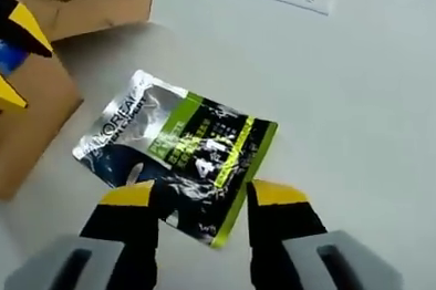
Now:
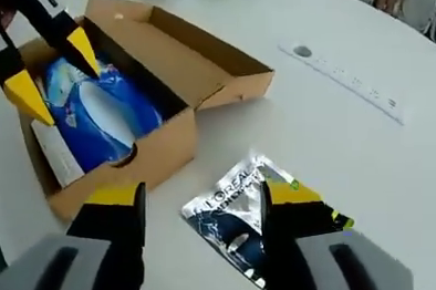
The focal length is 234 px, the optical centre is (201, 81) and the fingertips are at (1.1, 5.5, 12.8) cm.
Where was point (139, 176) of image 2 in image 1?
[31, 128]
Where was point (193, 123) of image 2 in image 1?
[61, 66]
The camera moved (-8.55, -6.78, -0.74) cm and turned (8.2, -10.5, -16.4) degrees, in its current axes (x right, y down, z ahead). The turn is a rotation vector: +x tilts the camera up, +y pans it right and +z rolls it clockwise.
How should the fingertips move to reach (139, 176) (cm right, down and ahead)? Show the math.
Same point in image 1: (31, 128)
Lens distortion: too large to triangulate
Depth ≈ 20.3 cm
Right of the camera ≈ -5.9 cm
Down from the camera ≈ 9.1 cm
From the fingertips = (right, down, depth) − fingertips = (-5.9, 9.1, 20.3) − (1.1, 5.5, 12.8) = (-7.0, 3.6, 7.5) cm
If I closed now, would that point be between the fingertips? no
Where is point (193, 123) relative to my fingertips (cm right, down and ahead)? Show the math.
Same point in image 1: (61, 66)
Lens distortion: too large to triangulate
Depth ≈ 22.3 cm
Right of the camera = (x − centre x) × depth / focal length = (193 − 201) × 22.3 / 234 = -0.8 cm
Down from the camera = (y − centre y) × depth / focal length = (123 − 81) × 22.3 / 234 = 4.0 cm
From the fingertips = (right, down, depth) − fingertips = (-0.8, 4.0, 22.3) − (1.1, 5.5, 12.8) = (-1.9, -1.5, 9.5) cm
If I closed now, would that point be between the fingertips? no
